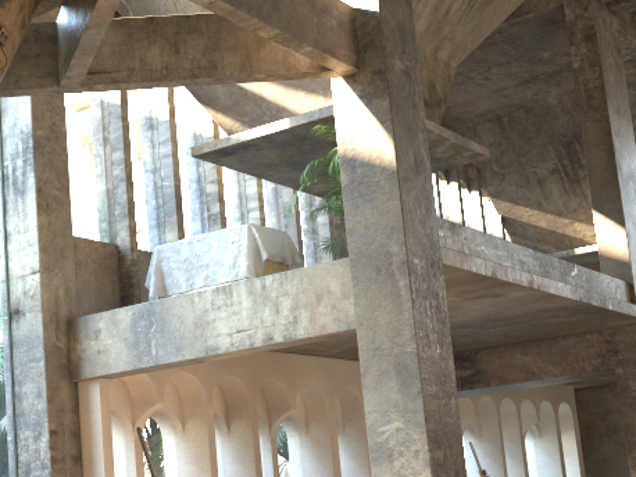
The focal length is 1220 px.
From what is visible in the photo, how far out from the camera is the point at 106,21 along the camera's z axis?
393 inches

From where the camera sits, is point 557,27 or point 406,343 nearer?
point 406,343

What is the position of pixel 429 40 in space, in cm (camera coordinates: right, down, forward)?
(155, -274, 1715)

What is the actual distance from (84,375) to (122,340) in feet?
2.20

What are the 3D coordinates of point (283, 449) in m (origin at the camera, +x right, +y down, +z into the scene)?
(-1.79, 11.11, 63.57)

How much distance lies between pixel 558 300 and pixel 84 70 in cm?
658

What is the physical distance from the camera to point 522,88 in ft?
73.0

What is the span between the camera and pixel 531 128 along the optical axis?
933 inches

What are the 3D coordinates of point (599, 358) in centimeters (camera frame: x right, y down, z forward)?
(403, 173, 1757)

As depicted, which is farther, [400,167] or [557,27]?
[557,27]

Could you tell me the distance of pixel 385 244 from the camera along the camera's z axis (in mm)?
11288

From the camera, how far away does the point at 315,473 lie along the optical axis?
17.5 metres

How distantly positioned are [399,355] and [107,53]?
3912 mm

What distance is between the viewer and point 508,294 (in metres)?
13.9

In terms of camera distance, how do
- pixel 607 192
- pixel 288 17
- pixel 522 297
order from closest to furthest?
1. pixel 288 17
2. pixel 522 297
3. pixel 607 192

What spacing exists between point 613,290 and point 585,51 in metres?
3.79

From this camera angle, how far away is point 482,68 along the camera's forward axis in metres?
21.1

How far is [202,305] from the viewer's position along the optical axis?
42.1 ft

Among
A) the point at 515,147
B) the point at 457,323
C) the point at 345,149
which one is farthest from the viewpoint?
the point at 515,147

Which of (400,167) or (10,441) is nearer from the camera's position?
(400,167)

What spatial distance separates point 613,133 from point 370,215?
7.73 m

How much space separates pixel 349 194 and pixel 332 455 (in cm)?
688

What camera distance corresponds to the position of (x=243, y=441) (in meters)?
16.0
